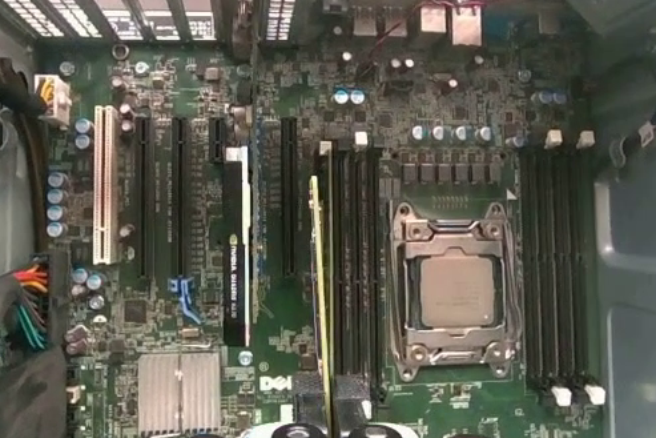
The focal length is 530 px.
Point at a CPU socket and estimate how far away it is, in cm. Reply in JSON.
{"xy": [453, 316], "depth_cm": 30.1}
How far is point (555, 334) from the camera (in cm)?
31.1
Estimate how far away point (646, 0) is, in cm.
24.0
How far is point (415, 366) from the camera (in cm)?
30.3
